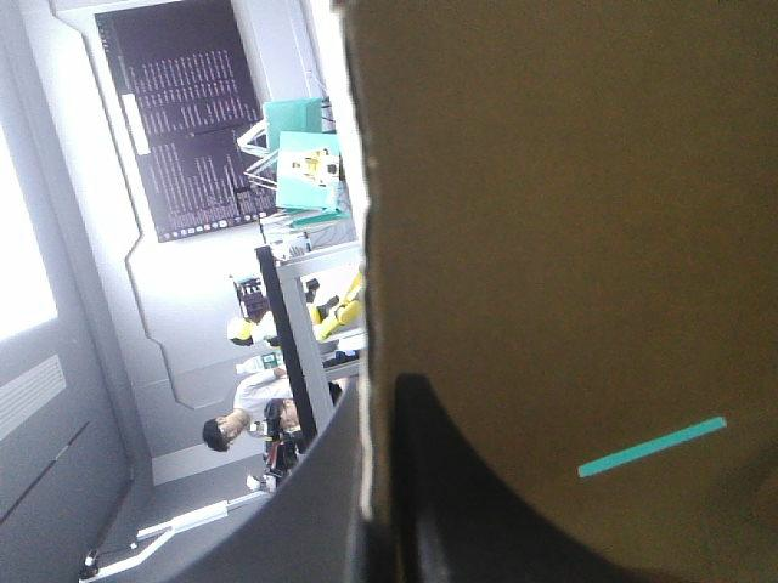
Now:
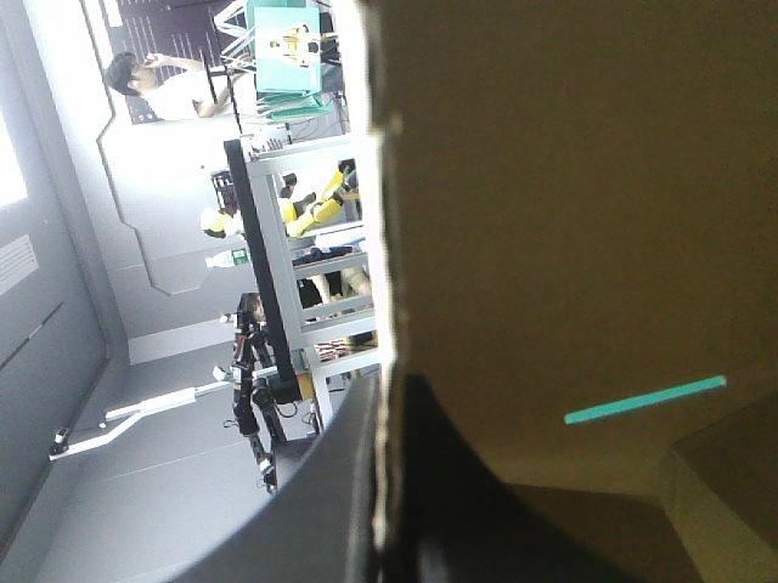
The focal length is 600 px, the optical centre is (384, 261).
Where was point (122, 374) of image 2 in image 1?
[145, 497]
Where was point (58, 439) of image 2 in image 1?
[89, 561]
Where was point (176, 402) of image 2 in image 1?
[208, 517]
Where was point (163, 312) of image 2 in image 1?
[187, 428]
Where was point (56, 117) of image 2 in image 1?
[87, 240]
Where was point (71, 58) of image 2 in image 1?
[102, 186]
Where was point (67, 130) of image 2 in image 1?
[97, 252]
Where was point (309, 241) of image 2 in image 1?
[332, 345]
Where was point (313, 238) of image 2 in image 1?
[335, 342]
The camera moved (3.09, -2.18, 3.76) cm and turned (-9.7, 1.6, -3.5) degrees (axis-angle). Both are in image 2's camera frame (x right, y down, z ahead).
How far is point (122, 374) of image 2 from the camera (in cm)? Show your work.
Match in image 1: (145, 497)
Lens distortion: small
With the camera's turn undone = (145, 497) rotated by (9.7, -1.6, 3.5) degrees = (127, 373)
Parallax in x = 127 - 122 = 5 px, too small to triangulate
Depth by eye ~ 531.0 cm
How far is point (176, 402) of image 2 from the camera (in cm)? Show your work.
Match in image 1: (208, 517)
Lens distortion: small
With the camera's turn undone = (208, 517) rotated by (9.7, -1.6, 3.5) degrees = (188, 395)
Parallax in x = 188 - 176 = 12 px
Pixels from centre = 188 - 384 = -196 px
Depth = (focal length * move right - pixels from centre * move ahead) / parallax = (600 * 3.09 - (-196) * 3.76) / 12 = (1854 - (-736.96)) / 12 = 2590.96 / 12 = 215.9 cm
